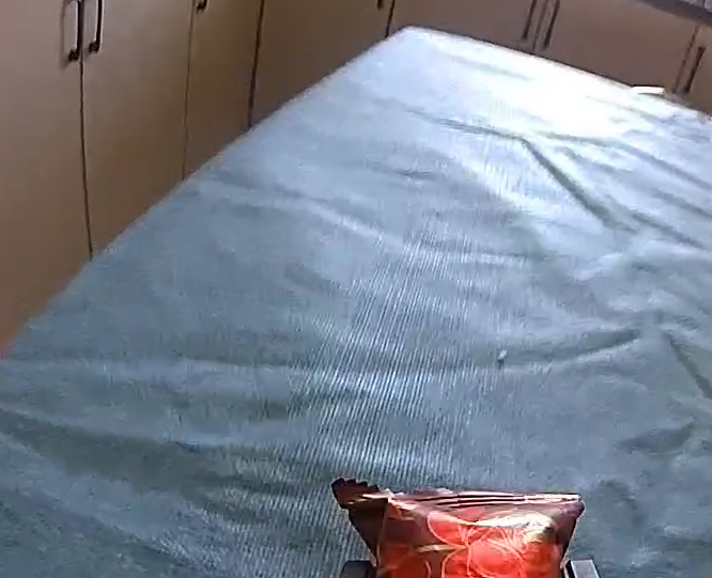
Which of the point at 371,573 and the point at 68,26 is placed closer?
the point at 371,573

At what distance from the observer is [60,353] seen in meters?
0.20

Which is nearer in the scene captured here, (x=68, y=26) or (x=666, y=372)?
(x=666, y=372)

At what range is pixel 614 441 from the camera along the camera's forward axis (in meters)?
0.20

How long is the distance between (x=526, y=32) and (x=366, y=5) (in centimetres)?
40.8

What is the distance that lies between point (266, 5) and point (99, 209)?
0.77 meters

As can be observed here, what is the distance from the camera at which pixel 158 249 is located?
251 millimetres

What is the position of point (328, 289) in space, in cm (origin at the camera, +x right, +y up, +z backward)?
(-1.0, 0.0, -24.3)

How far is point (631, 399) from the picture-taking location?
0.709 ft

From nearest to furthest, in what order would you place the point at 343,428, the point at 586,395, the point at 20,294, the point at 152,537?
1. the point at 152,537
2. the point at 343,428
3. the point at 586,395
4. the point at 20,294

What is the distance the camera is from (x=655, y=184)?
40.6 cm

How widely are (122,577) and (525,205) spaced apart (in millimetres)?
266

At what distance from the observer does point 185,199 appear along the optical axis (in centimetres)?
28.6

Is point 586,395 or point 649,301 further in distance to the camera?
point 649,301

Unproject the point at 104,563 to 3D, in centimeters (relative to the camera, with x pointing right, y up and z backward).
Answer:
(-6.3, -6.2, -14.1)

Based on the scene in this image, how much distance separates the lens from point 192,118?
5.022 ft

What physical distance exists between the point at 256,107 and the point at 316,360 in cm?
172.7

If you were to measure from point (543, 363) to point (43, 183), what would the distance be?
1.05 m

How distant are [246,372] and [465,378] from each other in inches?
2.80

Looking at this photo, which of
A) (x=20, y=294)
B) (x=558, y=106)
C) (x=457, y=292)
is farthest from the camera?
(x=20, y=294)

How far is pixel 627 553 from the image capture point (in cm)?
16.0

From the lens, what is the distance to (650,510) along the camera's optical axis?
174 millimetres

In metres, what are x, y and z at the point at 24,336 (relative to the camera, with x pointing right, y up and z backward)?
(-0.113, -0.011, -0.202)
